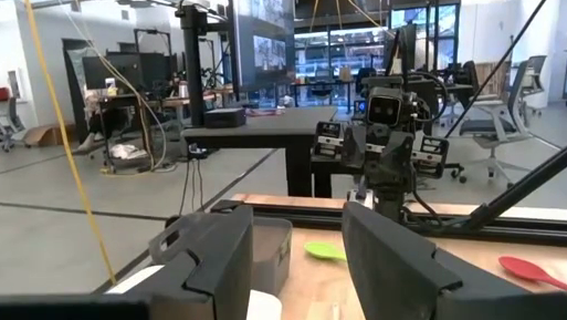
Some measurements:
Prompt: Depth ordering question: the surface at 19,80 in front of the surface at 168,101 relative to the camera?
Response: No.

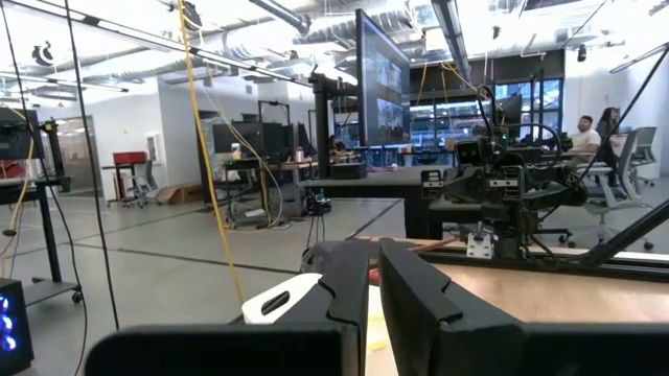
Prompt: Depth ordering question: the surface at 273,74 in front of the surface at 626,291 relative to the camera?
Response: No.

